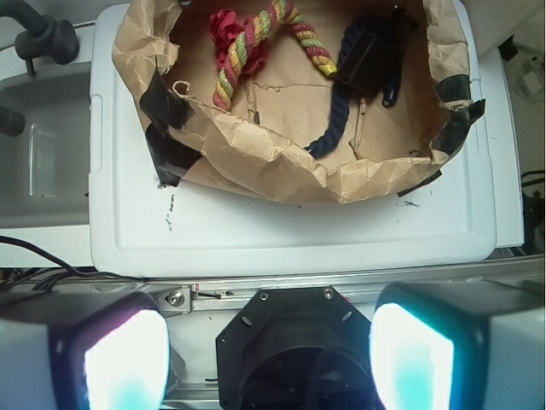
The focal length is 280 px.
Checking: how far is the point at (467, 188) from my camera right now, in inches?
About 10.4 in.
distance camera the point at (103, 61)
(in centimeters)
Estimated at 28.3 cm.
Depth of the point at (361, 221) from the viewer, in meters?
Looks like 0.264 m.
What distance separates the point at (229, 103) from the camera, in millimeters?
That's 258 mm.
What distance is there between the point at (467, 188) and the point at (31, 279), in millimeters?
Close to 465 mm.
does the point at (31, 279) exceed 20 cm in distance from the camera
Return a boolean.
true
